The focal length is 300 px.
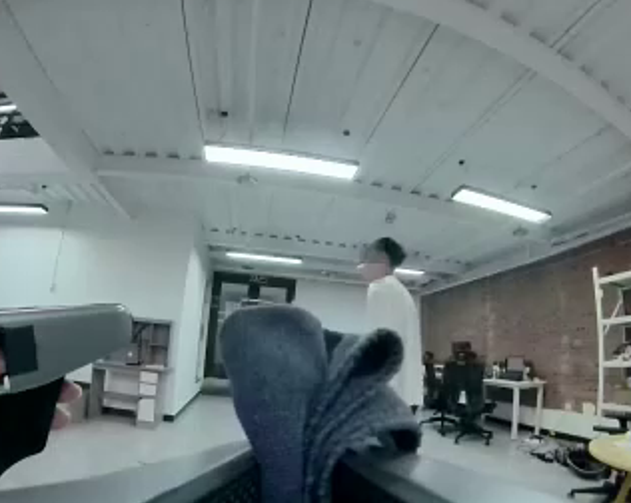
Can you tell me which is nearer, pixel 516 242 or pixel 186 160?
pixel 186 160

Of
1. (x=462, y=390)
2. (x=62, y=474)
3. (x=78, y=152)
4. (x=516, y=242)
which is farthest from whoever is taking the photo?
(x=516, y=242)

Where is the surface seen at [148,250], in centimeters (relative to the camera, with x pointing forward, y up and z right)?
(379.8, 6.0, -229.1)

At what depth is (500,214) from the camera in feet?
11.978

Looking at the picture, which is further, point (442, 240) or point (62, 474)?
point (442, 240)

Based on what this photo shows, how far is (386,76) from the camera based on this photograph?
1.973 meters

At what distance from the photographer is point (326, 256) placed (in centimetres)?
520.3

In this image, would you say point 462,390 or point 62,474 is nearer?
point 62,474

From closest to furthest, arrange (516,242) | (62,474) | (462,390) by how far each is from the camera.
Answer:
(62,474) < (462,390) < (516,242)

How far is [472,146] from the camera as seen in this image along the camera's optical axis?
2.537m

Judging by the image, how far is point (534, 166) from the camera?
103.69 inches

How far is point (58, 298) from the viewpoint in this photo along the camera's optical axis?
329.1 centimetres

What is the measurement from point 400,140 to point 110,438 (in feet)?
13.117

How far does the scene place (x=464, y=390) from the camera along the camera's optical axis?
3213mm

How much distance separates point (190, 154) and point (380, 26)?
2.118m

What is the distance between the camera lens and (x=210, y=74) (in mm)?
1990

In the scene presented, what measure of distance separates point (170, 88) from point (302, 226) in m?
2.805

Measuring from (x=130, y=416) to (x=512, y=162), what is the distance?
521.3cm

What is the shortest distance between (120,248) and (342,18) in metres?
3.793

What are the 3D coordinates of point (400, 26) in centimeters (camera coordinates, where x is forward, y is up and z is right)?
(160.4, 136.3, 51.4)

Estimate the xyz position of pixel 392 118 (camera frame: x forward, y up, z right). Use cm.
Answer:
(236.2, 108.7, 62.3)

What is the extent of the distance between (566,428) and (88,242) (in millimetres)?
7036

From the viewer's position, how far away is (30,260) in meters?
3.343
